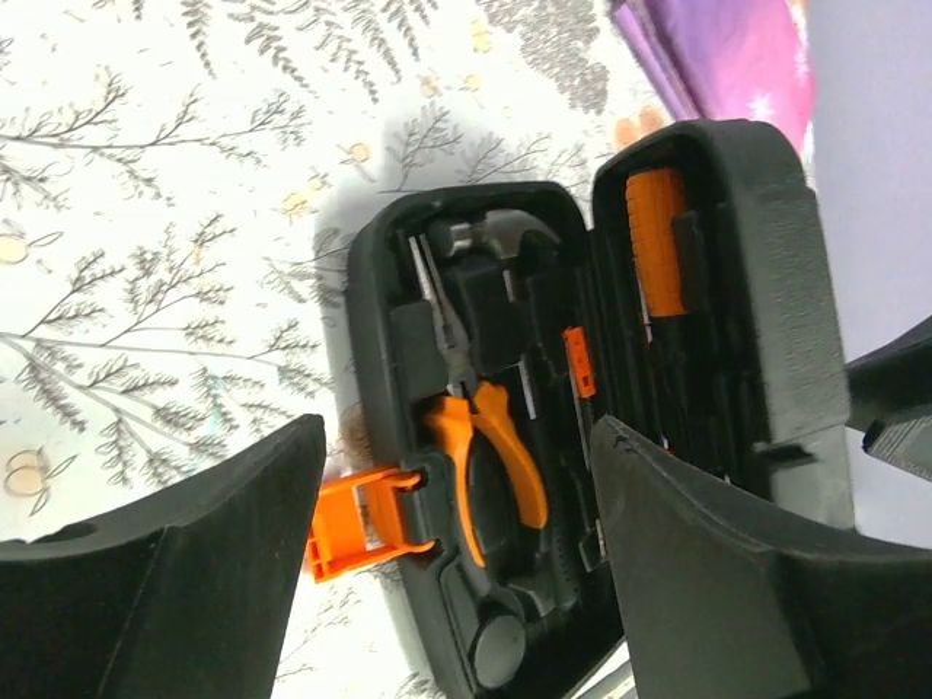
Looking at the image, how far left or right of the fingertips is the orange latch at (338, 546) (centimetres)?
Best guess: 5 cm left.
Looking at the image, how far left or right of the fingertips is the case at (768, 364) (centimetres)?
Best guess: 10 cm right.
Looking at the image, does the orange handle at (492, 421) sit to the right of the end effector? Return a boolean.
true
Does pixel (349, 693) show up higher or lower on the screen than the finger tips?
In the picture, pixel (349, 693) appears lower than the finger tips.
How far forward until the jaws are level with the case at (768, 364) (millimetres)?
The case at (768, 364) is 29 mm ahead.
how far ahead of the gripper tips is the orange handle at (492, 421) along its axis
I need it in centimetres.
6 cm in the pointing direction.
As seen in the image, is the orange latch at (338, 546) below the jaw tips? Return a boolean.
True.
